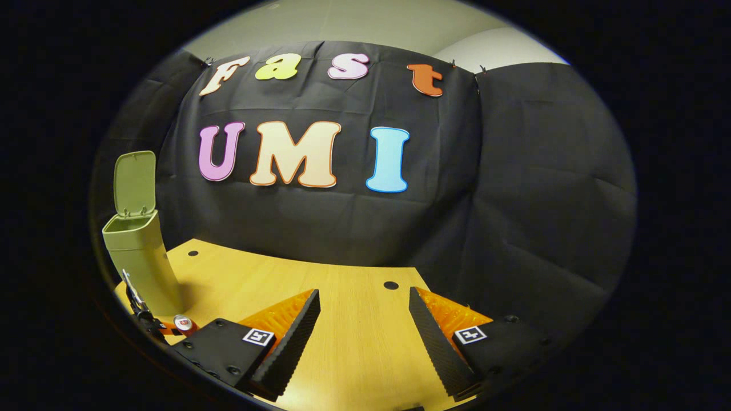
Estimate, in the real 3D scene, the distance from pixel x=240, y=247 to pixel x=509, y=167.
about 113.1 centimeters

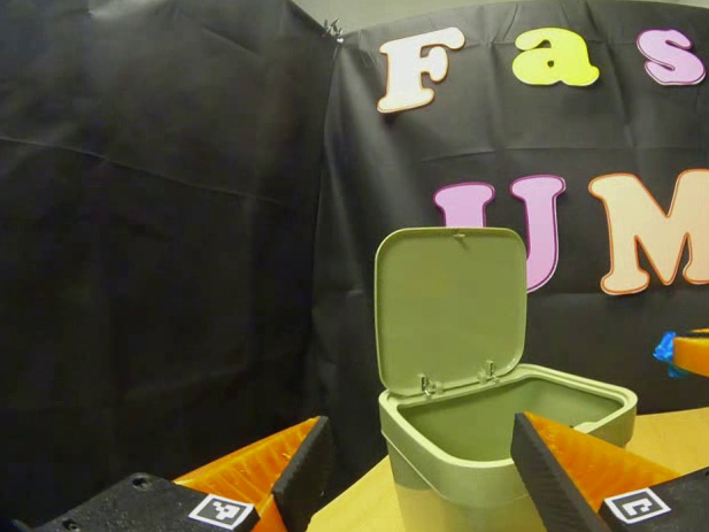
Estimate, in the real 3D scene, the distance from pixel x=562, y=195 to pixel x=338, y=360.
about 72.2 centimeters

